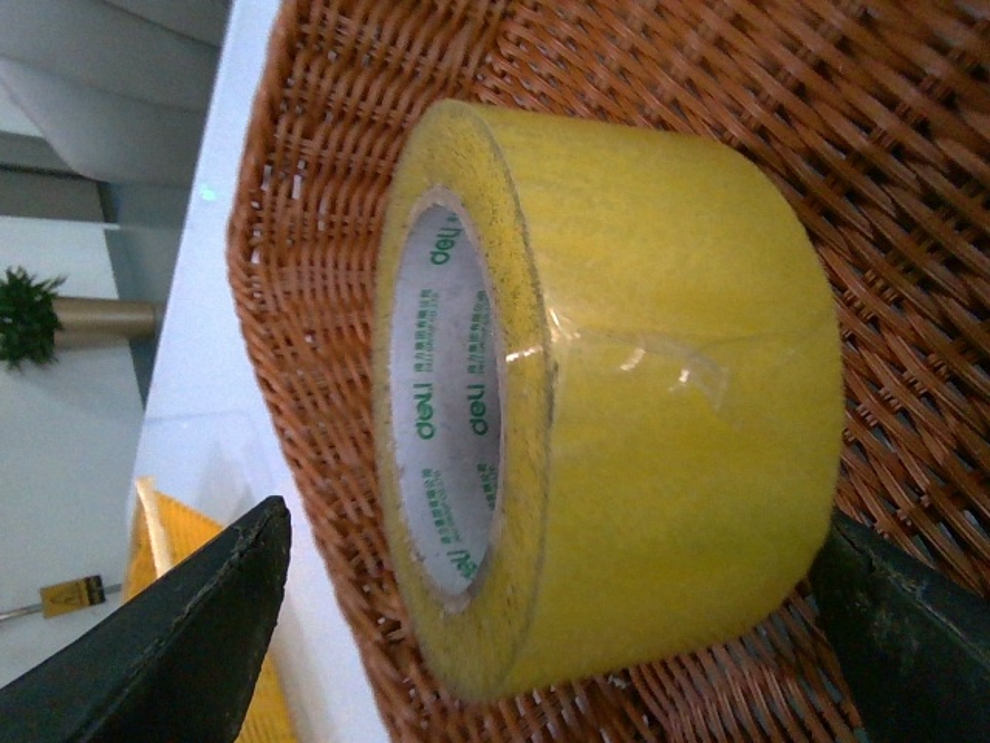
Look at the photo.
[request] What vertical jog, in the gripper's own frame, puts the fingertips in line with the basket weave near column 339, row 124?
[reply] 3.9 centimeters up
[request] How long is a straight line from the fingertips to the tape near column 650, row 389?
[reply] 3.7 centimeters
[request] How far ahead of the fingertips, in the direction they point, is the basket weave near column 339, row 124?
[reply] 15.6 centimeters
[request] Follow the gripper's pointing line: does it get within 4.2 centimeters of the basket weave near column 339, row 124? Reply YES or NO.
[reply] NO
